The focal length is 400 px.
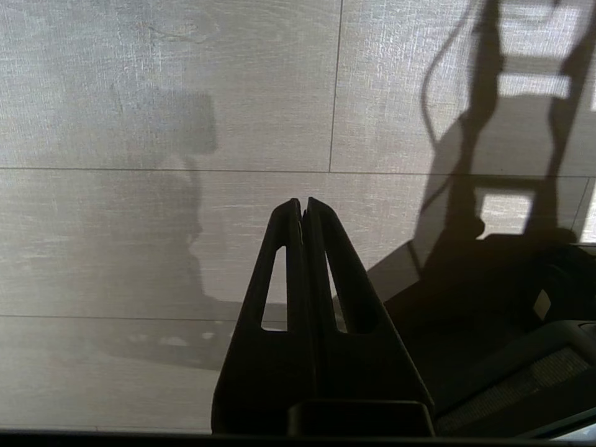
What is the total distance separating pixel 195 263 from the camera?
0.468 m

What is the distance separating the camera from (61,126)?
39.7cm

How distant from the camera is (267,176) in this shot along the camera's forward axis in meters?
0.431

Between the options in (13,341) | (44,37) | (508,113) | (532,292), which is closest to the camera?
(44,37)

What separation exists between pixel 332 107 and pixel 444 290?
26.0 centimetres

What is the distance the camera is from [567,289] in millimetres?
414

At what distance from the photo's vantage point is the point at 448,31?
1.268 feet

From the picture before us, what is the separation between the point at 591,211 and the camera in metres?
0.471

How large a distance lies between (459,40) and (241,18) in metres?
0.204

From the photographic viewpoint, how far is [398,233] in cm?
46.7

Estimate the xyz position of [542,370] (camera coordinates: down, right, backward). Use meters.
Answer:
(0.105, 0.173, -0.297)

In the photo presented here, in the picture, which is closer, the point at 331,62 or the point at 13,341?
the point at 331,62

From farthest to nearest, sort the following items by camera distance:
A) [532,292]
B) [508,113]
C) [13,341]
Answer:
[13,341] → [532,292] → [508,113]

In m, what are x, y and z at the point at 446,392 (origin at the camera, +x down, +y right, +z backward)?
(0.138, 0.121, -0.337)

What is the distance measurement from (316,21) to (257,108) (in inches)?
3.78

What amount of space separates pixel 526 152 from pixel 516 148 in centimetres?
1.2

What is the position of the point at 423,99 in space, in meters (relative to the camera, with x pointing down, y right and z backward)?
(-0.123, 0.123, -0.410)

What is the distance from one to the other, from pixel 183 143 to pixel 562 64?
378 mm

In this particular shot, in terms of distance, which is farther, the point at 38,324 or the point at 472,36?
the point at 38,324

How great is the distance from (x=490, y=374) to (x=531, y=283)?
192mm

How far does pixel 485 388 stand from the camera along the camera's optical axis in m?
0.316

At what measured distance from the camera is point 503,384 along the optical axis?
309mm

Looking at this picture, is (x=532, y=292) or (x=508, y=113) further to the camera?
(x=532, y=292)
